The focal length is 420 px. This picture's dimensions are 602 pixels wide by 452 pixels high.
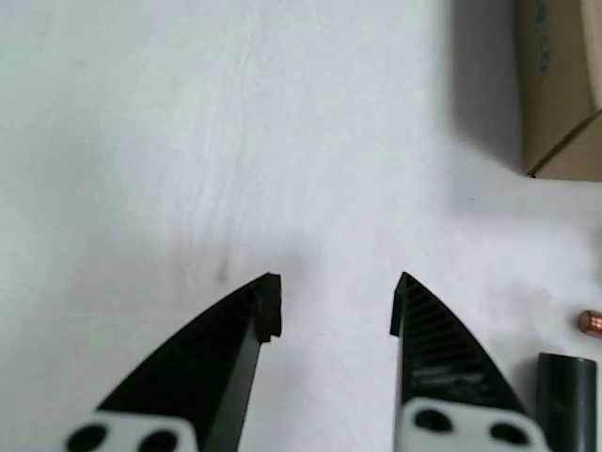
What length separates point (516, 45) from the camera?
19.5 centimetres

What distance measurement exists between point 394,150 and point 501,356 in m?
0.093

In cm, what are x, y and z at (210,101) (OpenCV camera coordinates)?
(-4.3, -6.0, 20.4)

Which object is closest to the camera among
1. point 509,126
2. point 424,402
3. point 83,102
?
point 424,402

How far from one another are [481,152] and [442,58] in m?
0.050

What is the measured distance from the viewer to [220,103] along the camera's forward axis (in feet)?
0.666

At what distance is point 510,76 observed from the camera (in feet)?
0.635

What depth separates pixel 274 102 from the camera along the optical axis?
20.1 cm

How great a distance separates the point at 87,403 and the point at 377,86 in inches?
7.18

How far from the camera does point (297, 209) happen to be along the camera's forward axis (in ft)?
0.600

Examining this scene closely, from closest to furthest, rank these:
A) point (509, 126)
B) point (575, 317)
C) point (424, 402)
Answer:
1. point (424, 402)
2. point (575, 317)
3. point (509, 126)

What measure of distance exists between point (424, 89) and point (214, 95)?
9.9cm

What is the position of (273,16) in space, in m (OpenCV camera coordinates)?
(-0.014, -0.106, 0.216)

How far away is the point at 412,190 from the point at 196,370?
0.123m

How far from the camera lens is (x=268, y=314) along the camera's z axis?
0.404 feet

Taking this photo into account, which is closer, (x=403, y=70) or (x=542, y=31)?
(x=542, y=31)

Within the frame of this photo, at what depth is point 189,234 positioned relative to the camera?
184 millimetres

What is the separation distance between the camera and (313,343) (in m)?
0.165

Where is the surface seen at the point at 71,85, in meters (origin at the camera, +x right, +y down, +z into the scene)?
(-0.115, -0.071, 0.214)

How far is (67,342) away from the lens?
0.174m

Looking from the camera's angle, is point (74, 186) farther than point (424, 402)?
Yes

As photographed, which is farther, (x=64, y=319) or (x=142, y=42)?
(x=142, y=42)

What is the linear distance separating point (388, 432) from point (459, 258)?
71 millimetres
